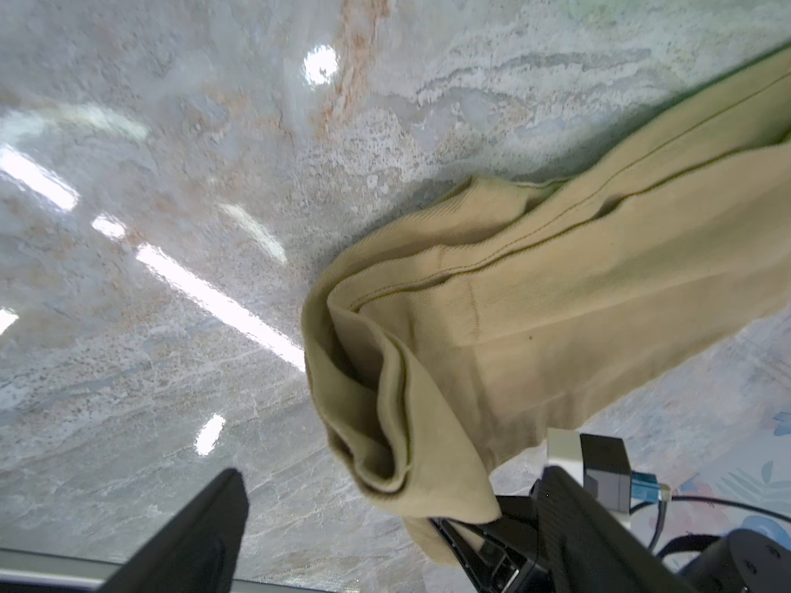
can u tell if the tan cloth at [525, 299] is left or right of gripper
right
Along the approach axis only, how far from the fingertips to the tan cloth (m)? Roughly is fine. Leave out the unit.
0.13
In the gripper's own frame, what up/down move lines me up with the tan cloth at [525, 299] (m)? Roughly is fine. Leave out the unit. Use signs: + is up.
-0.03
